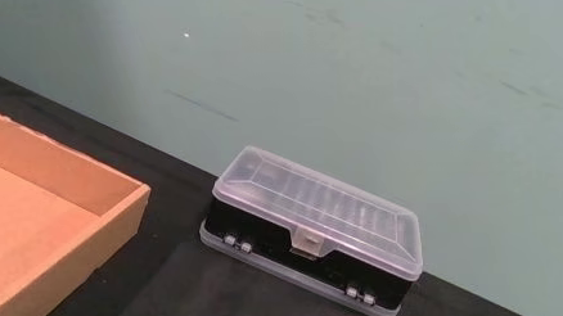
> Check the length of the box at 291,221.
About 151 millimetres.
